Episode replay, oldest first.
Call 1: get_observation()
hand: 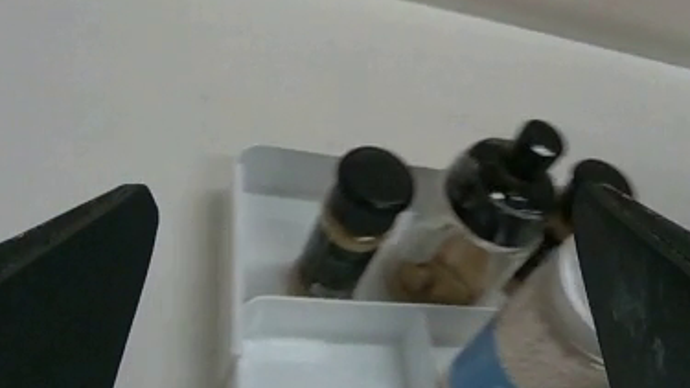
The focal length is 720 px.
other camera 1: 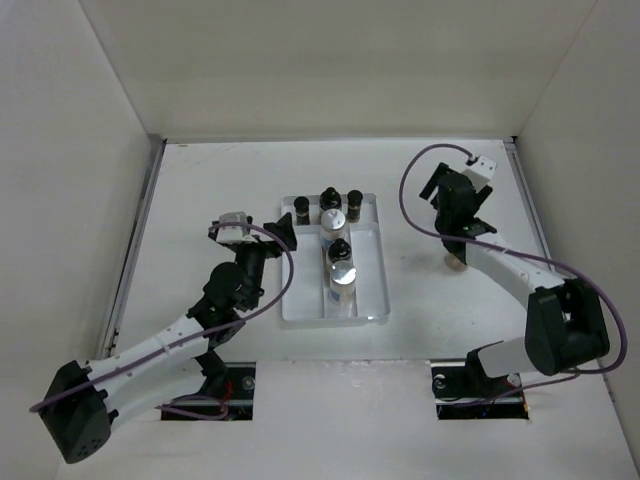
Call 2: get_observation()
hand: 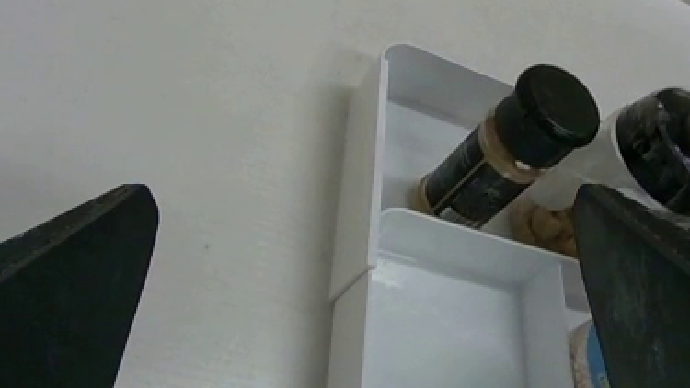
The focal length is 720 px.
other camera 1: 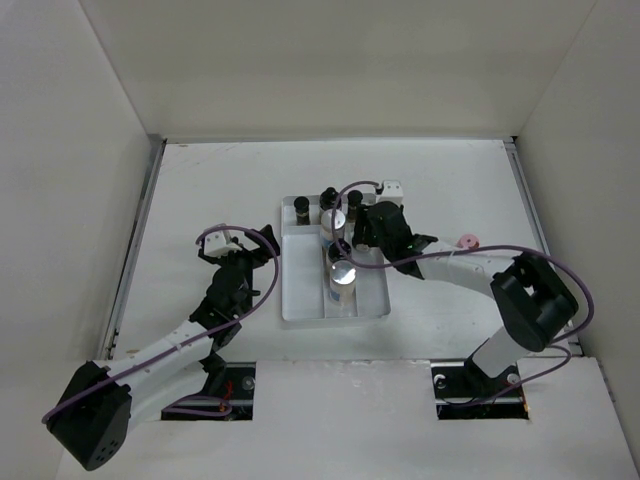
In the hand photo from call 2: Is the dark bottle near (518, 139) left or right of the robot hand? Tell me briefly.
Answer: That's right.
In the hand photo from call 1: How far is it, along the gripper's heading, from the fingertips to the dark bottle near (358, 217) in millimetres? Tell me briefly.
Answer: 102 mm along the approach axis.
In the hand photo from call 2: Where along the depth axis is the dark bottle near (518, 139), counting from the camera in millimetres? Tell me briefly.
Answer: The dark bottle near (518, 139) sits about 303 mm away.
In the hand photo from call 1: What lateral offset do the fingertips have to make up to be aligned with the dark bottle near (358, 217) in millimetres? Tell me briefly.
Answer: For the dark bottle near (358, 217): 8 mm left.
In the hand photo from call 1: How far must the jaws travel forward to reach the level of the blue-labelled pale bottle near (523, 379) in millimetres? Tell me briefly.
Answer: 27 mm ahead.
